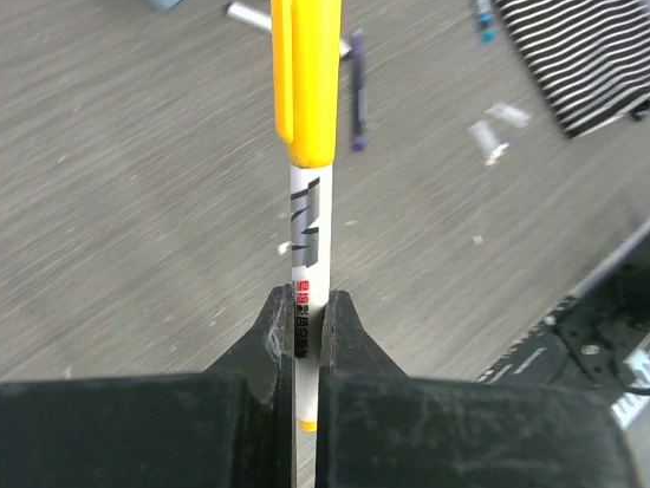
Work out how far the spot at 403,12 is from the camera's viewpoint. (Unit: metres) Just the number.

0.461

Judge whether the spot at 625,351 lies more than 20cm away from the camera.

Yes

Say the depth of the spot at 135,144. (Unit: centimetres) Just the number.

36.4

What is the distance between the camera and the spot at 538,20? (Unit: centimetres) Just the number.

49.4

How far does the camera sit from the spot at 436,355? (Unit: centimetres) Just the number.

40.3

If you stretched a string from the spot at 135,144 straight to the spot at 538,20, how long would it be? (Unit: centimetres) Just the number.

43.0

